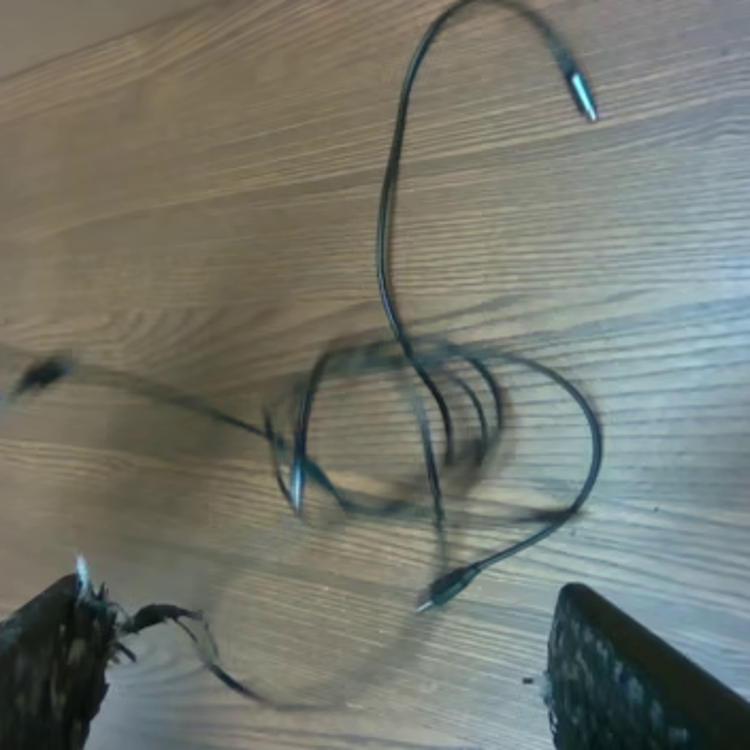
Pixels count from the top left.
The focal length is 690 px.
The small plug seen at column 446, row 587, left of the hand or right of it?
right
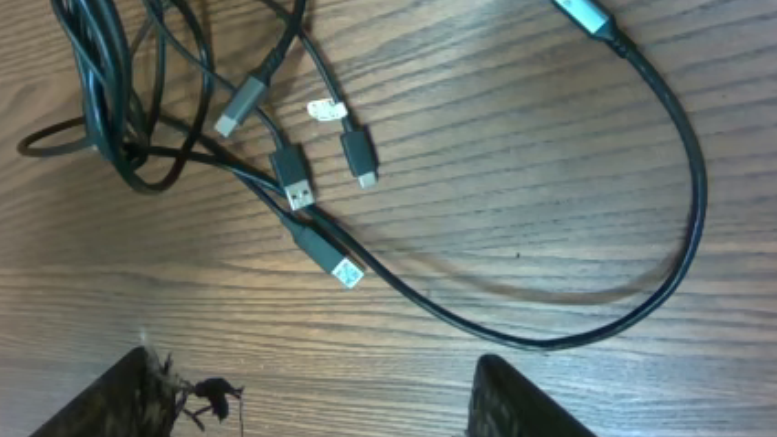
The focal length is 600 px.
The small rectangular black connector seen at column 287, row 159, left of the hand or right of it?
left
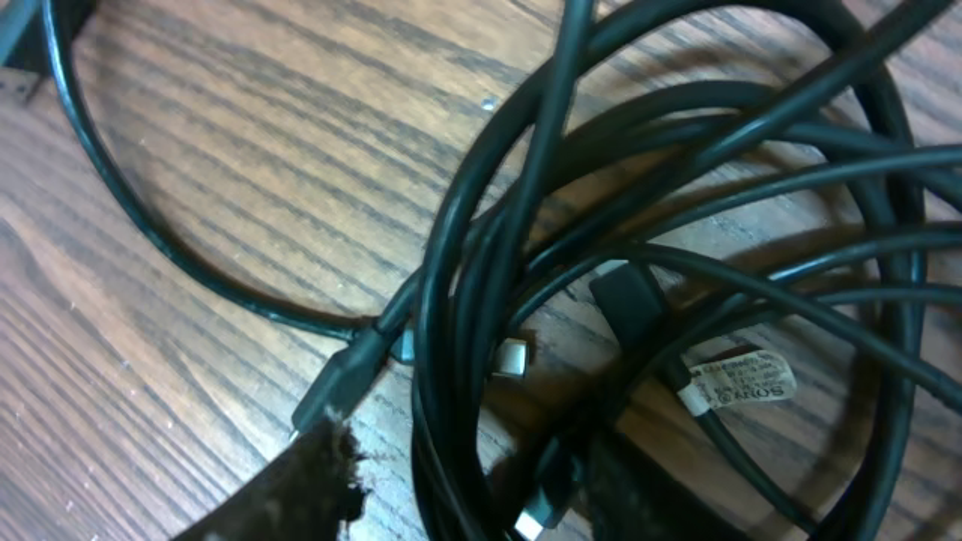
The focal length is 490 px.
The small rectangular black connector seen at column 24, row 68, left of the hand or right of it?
left
